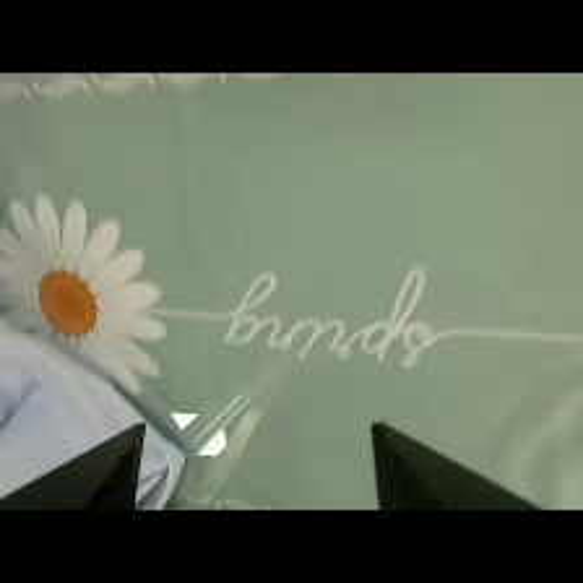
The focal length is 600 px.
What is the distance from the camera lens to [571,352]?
24.1cm

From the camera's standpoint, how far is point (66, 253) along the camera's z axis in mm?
327

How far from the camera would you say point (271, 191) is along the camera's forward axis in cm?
26.9

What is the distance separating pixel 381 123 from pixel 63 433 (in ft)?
0.858

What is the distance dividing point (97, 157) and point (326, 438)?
0.597ft

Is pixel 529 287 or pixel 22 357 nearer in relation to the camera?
pixel 529 287

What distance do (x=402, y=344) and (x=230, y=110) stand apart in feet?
0.422

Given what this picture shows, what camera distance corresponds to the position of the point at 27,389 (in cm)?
37.1

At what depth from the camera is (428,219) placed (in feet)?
0.806

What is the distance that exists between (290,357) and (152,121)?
13.0cm

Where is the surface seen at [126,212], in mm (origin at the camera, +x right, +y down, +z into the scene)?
(-64, -57, 302)

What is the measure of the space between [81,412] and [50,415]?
24mm

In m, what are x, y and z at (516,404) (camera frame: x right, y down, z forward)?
(0.113, 0.035, 0.257)

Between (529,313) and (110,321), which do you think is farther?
(110,321)

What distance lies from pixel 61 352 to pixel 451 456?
22.4cm

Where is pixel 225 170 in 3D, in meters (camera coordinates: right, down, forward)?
(-0.013, -0.071, 0.275)

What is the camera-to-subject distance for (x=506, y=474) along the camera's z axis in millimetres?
270

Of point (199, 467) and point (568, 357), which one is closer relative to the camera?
point (568, 357)

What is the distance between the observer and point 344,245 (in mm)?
263

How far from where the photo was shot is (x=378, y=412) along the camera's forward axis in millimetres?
285

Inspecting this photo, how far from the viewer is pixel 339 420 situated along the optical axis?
29.5 cm
